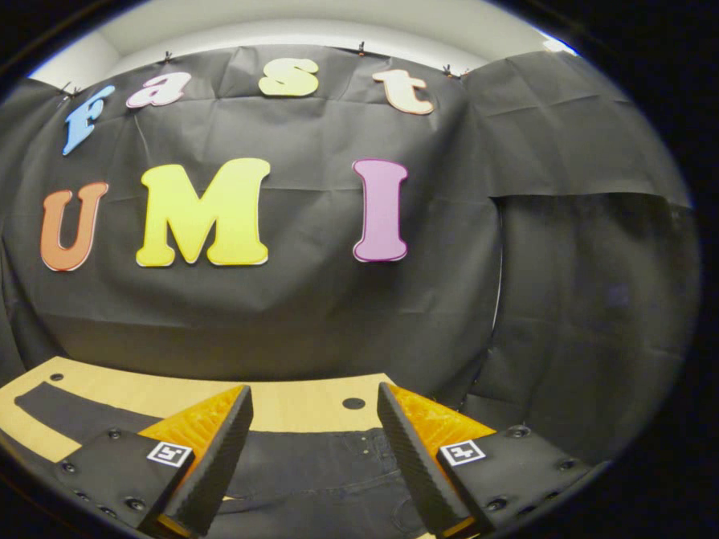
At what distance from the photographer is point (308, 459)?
312mm

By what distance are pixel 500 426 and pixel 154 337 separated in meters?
1.261

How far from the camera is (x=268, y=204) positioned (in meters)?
0.607

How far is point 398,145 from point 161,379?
1076 millimetres

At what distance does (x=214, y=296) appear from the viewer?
1.817 feet

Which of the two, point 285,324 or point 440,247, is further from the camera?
point 440,247

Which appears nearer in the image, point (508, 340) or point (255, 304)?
point (255, 304)

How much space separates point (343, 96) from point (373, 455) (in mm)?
1076

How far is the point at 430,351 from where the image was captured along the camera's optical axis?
0.807m

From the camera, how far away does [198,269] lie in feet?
1.790

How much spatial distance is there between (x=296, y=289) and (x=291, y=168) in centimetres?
37.0

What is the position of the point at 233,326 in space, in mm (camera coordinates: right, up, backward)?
(-315, -163, -579)

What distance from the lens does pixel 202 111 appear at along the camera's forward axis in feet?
1.753

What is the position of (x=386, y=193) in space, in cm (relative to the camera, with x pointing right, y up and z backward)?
(8.2, 24.8, -71.4)

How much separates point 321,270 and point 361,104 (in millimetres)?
650

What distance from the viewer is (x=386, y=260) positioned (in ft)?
2.389

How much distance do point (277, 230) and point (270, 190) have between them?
12.2cm

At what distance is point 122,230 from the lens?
0.465 metres

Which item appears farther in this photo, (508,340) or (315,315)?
(508,340)

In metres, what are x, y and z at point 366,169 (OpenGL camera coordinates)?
(0.030, 0.324, -0.694)

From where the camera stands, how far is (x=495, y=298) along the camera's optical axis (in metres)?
0.859
